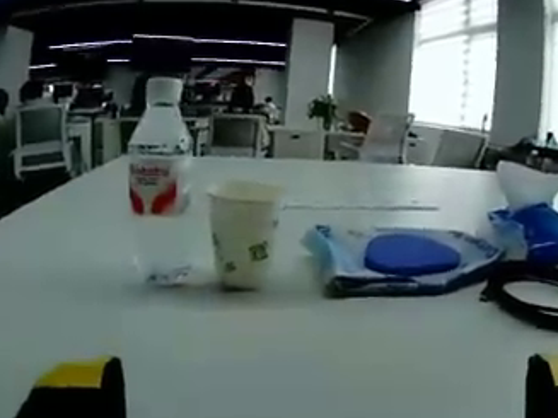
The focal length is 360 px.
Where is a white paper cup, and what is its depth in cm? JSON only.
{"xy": [243, 205], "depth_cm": 28.0}
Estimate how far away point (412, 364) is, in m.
0.215
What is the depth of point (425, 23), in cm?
443.8
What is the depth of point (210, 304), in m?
0.266
